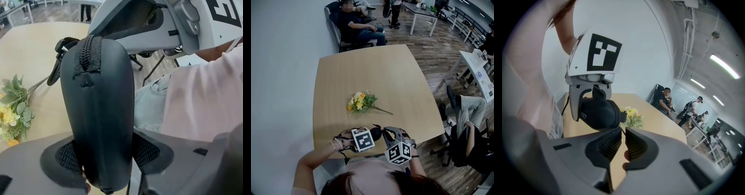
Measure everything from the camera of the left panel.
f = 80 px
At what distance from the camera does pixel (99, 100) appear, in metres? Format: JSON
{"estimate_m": 0.057}
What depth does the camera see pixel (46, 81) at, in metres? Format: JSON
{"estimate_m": 0.188}
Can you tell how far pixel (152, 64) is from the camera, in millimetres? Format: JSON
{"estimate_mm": 1616}
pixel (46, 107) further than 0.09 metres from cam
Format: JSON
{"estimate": true}
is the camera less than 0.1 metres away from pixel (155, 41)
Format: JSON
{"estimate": true}
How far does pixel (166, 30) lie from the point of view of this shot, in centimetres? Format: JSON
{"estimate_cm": 6.6}
